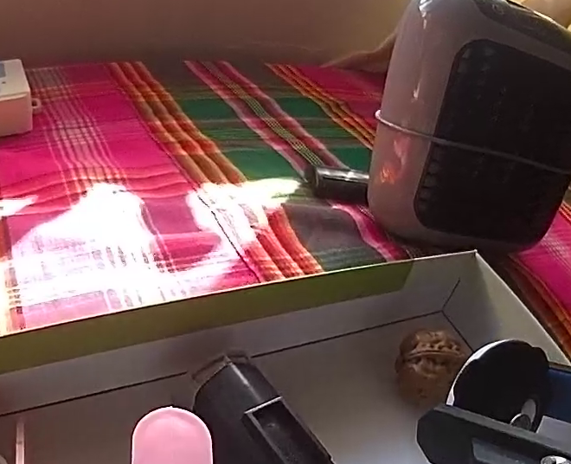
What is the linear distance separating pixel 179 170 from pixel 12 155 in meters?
0.093

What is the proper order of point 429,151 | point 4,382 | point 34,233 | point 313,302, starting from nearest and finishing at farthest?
1. point 4,382
2. point 313,302
3. point 34,233
4. point 429,151

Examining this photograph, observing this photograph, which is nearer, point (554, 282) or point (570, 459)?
point (570, 459)

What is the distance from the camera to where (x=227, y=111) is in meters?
0.364

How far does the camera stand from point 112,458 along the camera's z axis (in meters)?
0.138

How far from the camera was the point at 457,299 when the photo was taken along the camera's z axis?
8.82 inches

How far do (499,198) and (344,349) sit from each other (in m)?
0.122

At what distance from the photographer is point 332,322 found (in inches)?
7.62

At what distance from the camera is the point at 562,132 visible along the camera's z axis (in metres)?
0.244

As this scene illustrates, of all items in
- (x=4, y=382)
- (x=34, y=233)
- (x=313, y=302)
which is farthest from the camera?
(x=34, y=233)

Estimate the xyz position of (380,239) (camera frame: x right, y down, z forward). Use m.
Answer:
(0.048, 0.002, 0.271)

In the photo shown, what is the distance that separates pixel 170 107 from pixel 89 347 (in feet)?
0.787

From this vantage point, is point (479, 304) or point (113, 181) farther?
point (113, 181)

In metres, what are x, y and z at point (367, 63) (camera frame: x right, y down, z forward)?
(0.087, -0.171, 0.519)

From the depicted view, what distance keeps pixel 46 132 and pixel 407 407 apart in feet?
0.815

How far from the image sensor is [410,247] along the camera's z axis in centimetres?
27.0

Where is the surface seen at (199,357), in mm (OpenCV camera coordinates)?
(-28, 41, 167)

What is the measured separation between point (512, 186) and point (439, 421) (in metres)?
0.153

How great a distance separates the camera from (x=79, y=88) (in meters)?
0.354

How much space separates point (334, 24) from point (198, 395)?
0.447 m

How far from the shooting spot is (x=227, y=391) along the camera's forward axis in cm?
14.3

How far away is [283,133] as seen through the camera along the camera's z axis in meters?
0.352

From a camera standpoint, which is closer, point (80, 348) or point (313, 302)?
point (80, 348)
